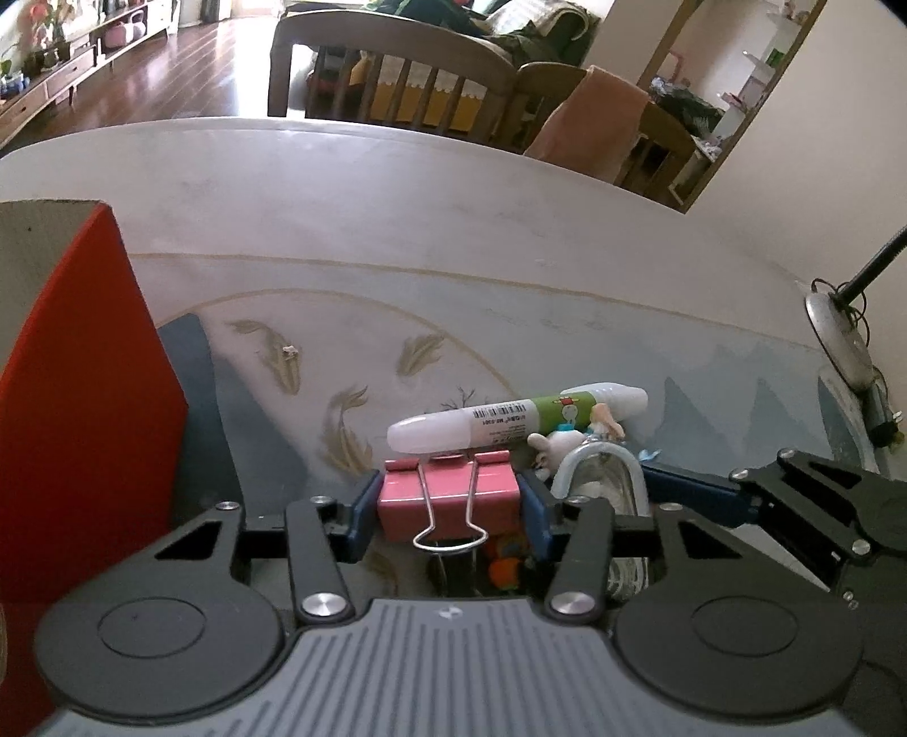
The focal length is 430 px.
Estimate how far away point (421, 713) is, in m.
0.037
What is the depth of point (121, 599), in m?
0.047
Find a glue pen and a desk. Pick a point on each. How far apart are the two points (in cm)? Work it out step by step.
Glue pen: at (518, 416), depth ≈ 18.8 cm
Desk: at (453, 226), depth ≈ 27.8 cm
Gap in the image plane ≈ 12.4 cm
Depth gap = 27.8 - 18.8 = 9.0 cm
Straight-line distance = sqrt(gap in the image plane^2 + depth gap^2) = sqrt(12.4^2 + 9.0^2) = 15.3 cm
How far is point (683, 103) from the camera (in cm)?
236.6
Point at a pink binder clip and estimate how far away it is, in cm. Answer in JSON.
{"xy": [448, 499], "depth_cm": 14.5}
